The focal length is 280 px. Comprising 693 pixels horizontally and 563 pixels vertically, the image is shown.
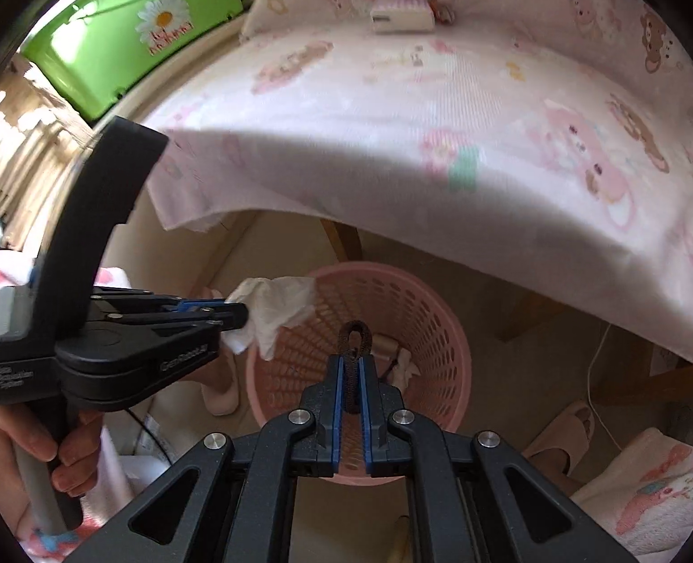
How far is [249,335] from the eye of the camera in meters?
0.175

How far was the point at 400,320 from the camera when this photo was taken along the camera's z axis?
0.394m

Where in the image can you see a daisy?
(162, 20)

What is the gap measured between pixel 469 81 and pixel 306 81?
0.096m

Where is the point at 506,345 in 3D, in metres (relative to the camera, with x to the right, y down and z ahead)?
(0.296, 0.116, 0.439)

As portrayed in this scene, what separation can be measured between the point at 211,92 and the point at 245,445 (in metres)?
0.247

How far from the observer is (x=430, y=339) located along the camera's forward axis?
13.39 inches

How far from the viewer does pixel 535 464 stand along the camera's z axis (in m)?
0.296

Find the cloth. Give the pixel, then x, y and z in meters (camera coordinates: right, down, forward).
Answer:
[396,123], at (0.021, -0.068, 0.103)

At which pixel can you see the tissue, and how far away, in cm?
(274,305), 18.6 cm

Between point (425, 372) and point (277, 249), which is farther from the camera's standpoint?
point (277, 249)

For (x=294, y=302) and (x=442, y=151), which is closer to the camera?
(x=442, y=151)

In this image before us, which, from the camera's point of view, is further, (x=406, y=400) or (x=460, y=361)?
(x=406, y=400)

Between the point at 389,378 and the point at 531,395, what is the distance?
0.275 m

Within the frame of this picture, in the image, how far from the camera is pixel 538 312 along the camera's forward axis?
0.298 meters

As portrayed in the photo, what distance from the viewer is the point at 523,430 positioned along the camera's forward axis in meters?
0.367

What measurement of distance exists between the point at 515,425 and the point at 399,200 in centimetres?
48.7

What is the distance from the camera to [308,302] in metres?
0.190

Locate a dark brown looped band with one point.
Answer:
(354, 343)

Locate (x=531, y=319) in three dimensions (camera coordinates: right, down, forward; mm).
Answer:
(260, 52, 321)

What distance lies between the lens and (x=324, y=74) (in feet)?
0.451

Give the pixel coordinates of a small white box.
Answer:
[403,19]
